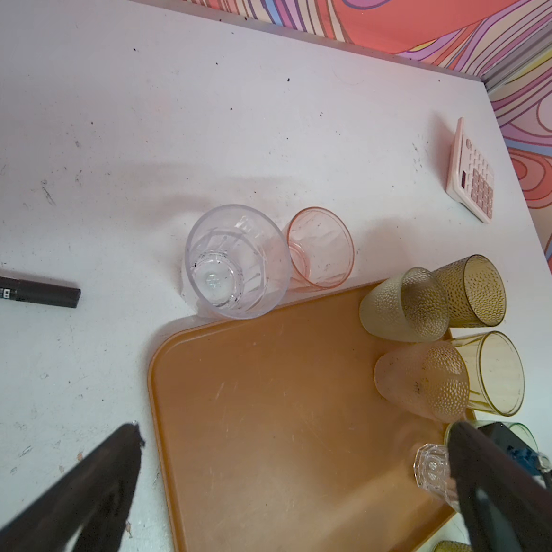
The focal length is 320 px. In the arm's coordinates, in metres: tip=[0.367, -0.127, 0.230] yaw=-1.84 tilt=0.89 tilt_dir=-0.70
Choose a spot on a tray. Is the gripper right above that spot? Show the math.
Tray: pixel (287, 448)
Where the gripper would land: (175, 401)
Offset right in the image ≈ 0.108 m
Offset up in the image ≈ -0.043 m
Image right, in the arm's axes = (cos(yaw), sin(yaw)) = (cos(-1.84), sin(-1.84)) = (-0.266, -0.964)
Image up, in the arm's axes = (-sin(yaw), cos(yaw)) = (0.964, -0.266)
Move = offset right · image right + offset up · image up = 0.108 · (-0.266, -0.964) + (-0.043) · (0.964, -0.266) = (-0.070, -0.093) m
Target = tip + move = (0.367, -0.127) + (-0.070, -0.093) = (0.297, -0.220) m
Distance to move = √((-0.070)² + (-0.093)²) = 0.116 m
Lined up (within 0.02 m)? 0.116 ≥ 0.02, so no
